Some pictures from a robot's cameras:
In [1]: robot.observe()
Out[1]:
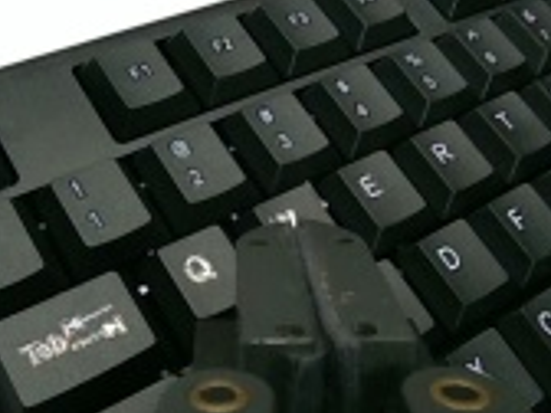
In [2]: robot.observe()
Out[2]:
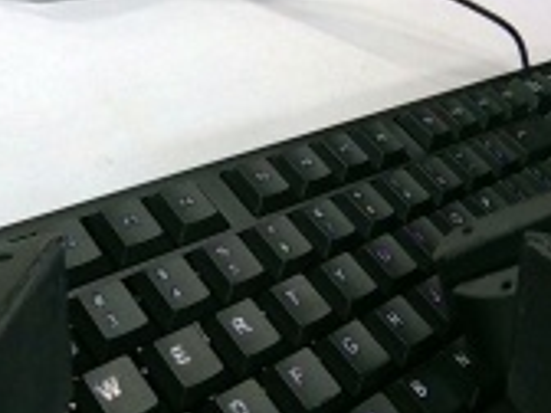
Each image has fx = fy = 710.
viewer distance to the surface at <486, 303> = 165 millimetres.
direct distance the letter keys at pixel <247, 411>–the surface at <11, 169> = 110 millimetres.
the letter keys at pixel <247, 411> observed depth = 159 millimetres.
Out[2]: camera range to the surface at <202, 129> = 260 millimetres.
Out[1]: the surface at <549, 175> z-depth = 145 millimetres.
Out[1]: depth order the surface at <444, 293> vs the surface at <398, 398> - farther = The surface at <444, 293>.
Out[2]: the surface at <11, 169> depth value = 215 millimetres.
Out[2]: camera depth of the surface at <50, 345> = 92 millimetres.
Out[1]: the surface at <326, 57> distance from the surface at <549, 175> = 50 millimetres.
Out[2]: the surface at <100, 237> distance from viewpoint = 183 millimetres.
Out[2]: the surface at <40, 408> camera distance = 88 millimetres.
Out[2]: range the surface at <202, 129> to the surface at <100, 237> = 87 millimetres.
